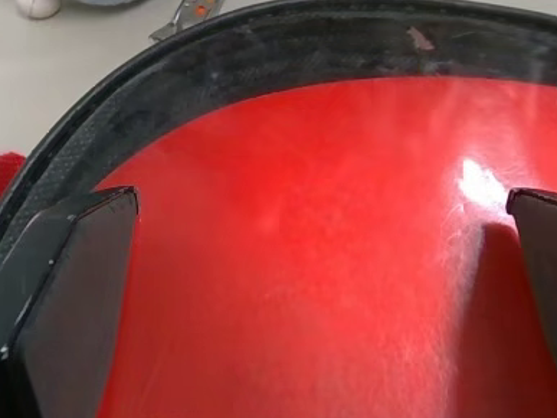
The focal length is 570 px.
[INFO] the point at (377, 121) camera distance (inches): 5
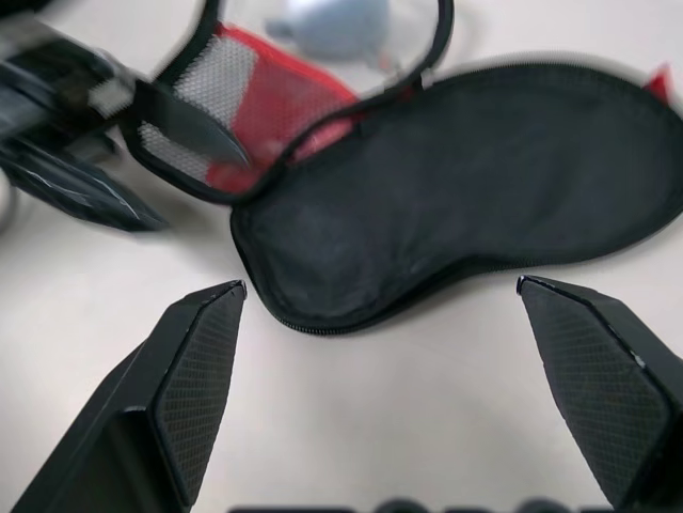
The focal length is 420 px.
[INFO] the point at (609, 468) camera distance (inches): 3
